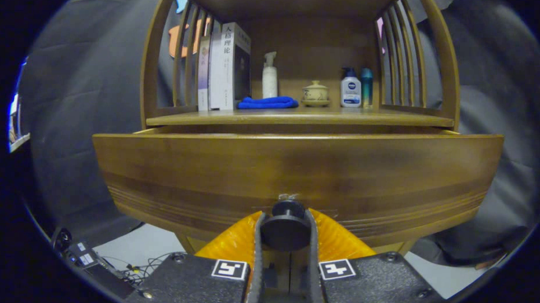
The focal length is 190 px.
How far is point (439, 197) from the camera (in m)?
0.134
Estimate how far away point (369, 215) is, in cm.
14.0
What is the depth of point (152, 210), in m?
0.151
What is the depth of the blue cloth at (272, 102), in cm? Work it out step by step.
Actual size ≈ 13.9 cm
Edge pixels: (239, 103), (297, 102)
Apparent size = √((297 − 239)² + (103 − 102)²) = 58 px
Depth = focal length × actual size / apparent size = 190 × 13.9 / 58 = 45.5 cm
